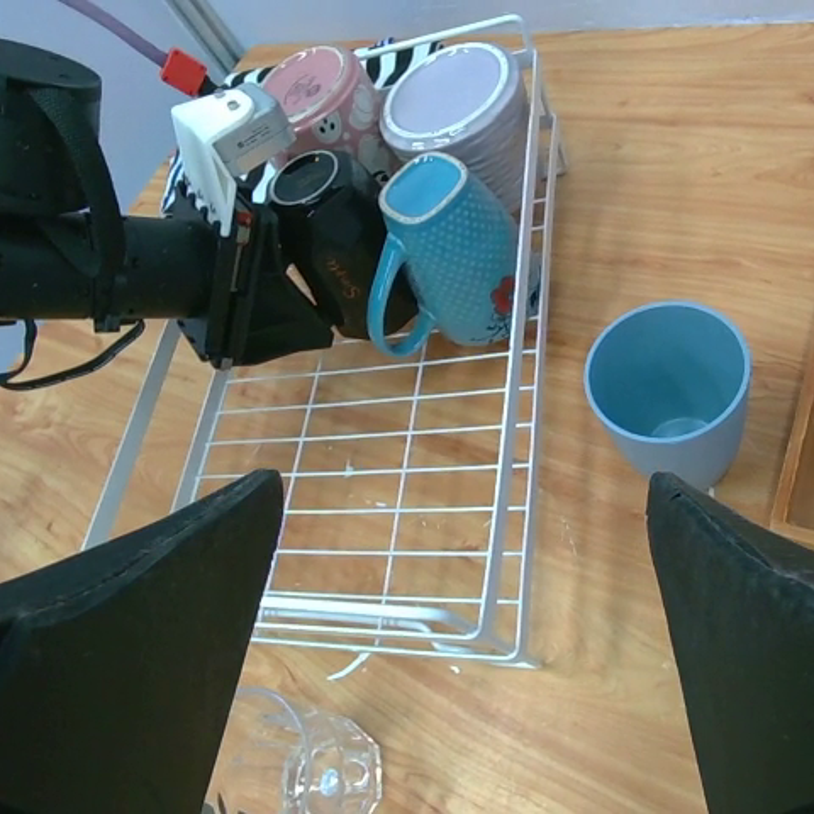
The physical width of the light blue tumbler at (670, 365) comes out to 7.8 centimetres.
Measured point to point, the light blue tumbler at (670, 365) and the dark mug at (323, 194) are 22.5 centimetres apart.
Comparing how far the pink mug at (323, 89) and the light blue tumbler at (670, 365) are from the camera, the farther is the pink mug.
